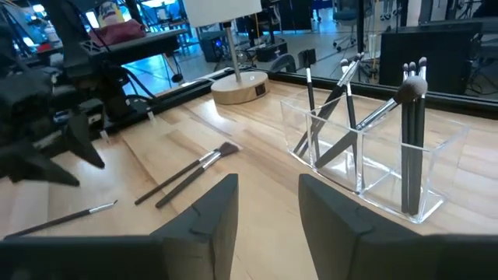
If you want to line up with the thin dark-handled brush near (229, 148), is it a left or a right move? left
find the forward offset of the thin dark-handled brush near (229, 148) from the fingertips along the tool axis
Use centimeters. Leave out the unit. 27.3
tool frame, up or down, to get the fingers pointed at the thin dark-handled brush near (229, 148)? down
